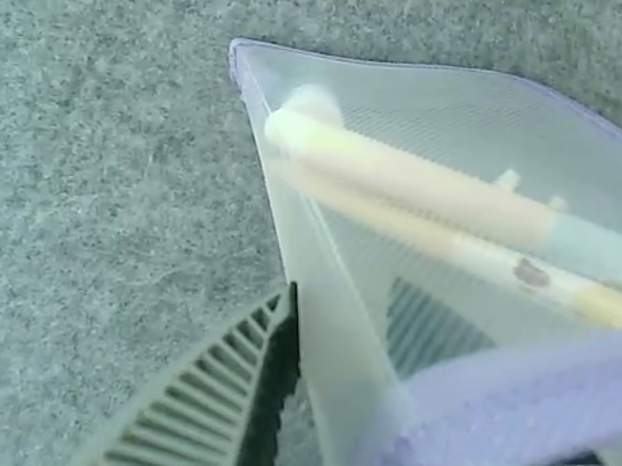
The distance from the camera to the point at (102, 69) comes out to 24.4 centimetres.
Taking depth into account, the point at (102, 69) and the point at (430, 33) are 13.7 centimetres apart.
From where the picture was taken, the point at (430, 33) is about 26.3 centimetres away.
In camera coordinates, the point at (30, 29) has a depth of 23.7 centimetres.
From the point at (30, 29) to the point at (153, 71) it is 4.7 centimetres.
